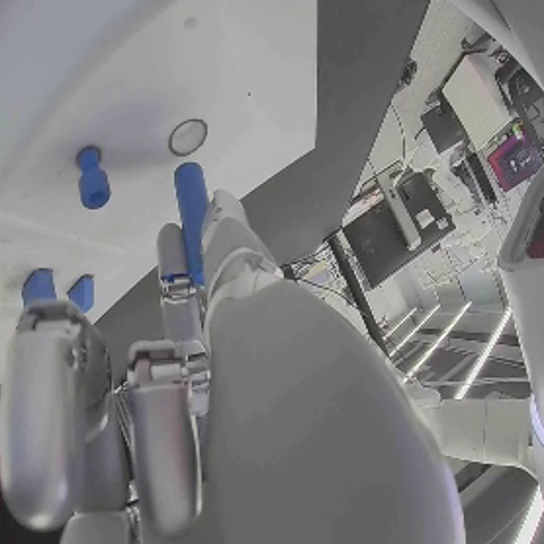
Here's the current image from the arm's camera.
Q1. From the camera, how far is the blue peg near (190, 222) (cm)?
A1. 12.8

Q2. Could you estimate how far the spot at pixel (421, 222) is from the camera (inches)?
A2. 50.3

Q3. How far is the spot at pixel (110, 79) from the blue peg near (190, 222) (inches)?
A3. 2.6

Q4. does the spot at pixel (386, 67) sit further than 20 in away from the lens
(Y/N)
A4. N

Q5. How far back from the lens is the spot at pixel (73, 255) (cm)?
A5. 14.5

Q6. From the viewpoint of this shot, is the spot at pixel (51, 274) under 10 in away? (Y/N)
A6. Y

